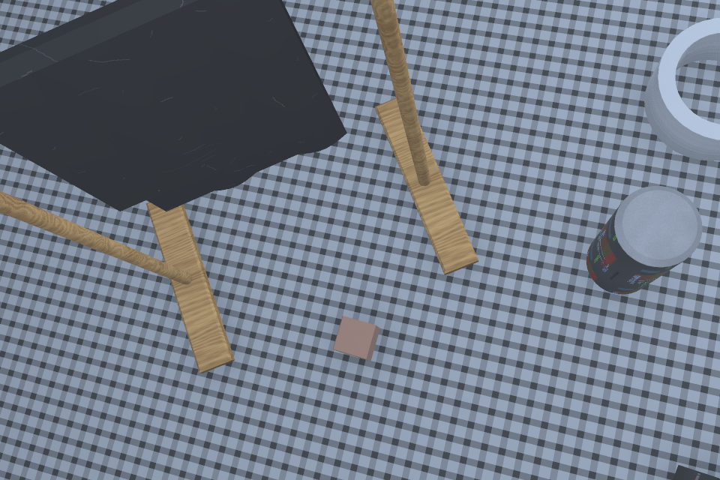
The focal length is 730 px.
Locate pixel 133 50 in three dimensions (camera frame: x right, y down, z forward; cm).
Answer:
(-9.1, -7.6, 29.3)

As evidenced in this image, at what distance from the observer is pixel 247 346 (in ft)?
2.047

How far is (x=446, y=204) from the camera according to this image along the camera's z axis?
611mm

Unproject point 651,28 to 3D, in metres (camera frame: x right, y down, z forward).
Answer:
(0.250, -0.181, 0.628)

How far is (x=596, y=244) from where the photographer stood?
541 millimetres

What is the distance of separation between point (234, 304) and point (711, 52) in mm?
450

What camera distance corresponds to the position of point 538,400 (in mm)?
579

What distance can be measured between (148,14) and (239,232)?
376 mm

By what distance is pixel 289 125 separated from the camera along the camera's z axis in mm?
399

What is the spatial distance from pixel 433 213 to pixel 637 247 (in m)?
0.190

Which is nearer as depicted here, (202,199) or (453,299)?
(453,299)

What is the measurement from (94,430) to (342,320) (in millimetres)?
239

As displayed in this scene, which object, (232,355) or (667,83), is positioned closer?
(667,83)

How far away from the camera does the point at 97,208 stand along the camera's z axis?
673 millimetres

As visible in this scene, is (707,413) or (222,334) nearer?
(707,413)

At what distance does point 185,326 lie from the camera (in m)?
0.624

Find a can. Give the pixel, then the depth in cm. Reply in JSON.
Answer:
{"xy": [644, 239], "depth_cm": 46.1}

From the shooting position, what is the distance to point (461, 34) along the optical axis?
0.654 metres
